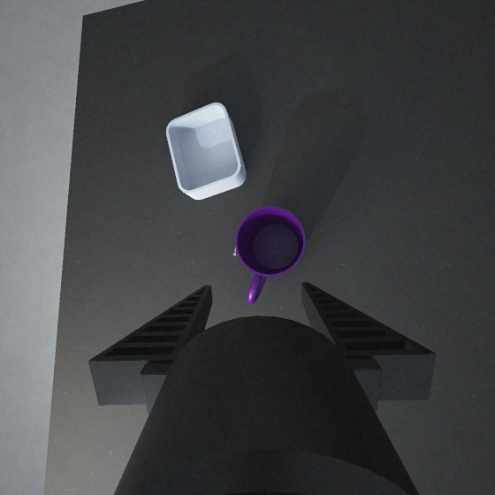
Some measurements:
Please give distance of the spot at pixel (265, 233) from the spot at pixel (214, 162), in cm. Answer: 13.4 cm
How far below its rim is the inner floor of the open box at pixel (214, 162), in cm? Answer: 2.9 cm
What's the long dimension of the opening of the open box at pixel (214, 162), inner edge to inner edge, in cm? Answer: 10.7 cm
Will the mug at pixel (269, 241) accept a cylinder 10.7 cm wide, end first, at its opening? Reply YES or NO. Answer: NO
